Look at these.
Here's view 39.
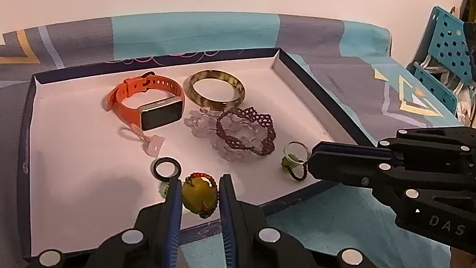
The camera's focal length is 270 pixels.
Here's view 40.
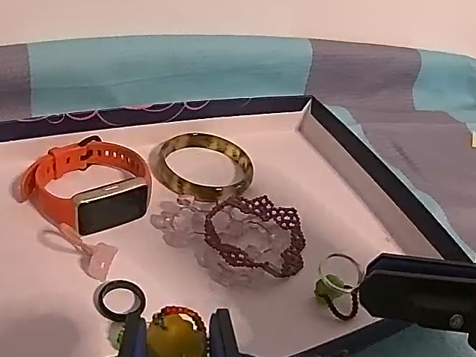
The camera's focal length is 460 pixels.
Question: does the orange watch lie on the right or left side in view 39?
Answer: Left.

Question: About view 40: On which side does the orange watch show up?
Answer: Left.

